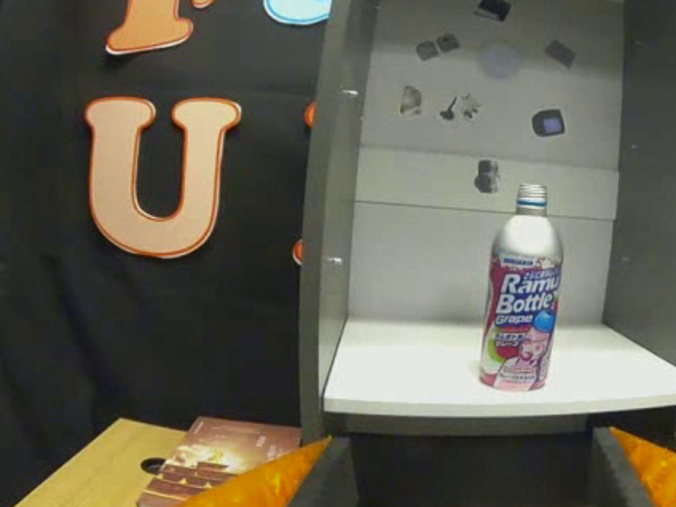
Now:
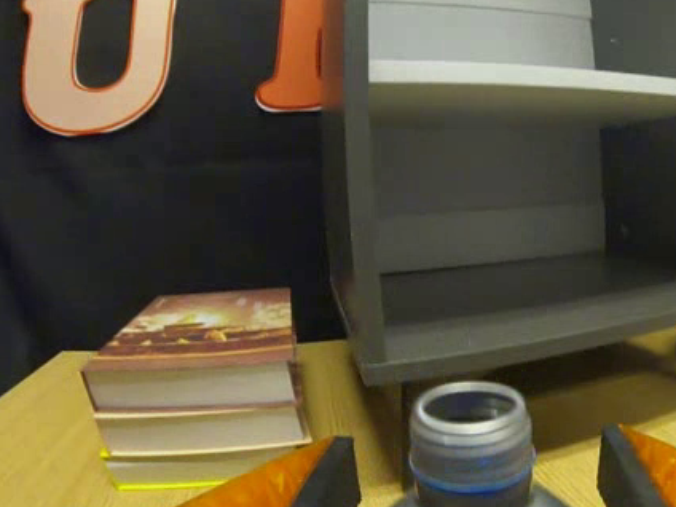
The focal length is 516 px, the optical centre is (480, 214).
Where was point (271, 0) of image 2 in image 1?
[303, 156]
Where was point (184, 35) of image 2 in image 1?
[230, 182]
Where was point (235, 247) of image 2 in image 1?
[270, 371]
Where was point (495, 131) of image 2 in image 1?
hidden
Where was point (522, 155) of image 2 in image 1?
hidden
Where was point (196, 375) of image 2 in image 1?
out of view
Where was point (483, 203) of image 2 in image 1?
hidden
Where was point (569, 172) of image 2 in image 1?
hidden
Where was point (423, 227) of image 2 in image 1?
hidden
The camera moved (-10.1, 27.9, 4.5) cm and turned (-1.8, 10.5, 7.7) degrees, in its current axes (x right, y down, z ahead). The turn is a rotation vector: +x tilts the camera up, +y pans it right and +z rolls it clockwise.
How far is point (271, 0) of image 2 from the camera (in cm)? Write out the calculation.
Match in image 1: (303, 156)
Lens distortion: too large to triangulate
Depth by eye ≈ 65.6 cm
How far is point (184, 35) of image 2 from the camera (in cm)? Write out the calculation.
Match in image 1: (230, 182)
Lens distortion: too large to triangulate
Depth by eye ≈ 62.4 cm
